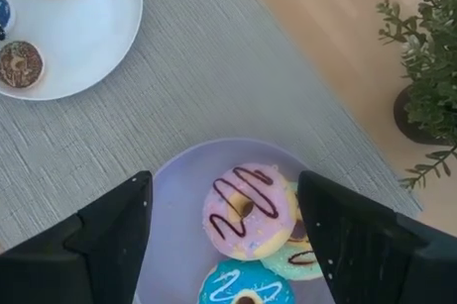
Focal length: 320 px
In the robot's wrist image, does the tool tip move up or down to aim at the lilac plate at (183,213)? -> Aiming the end effector at the lilac plate at (183,213) requires, in the camera image, a move down.
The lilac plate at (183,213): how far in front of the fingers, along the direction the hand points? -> The forward distance from the fingertips along the approach axis to the lilac plate at (183,213) is 172mm.
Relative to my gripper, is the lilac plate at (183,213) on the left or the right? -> Aligning the TCP with the lilac plate at (183,213) requires a shift to the left.
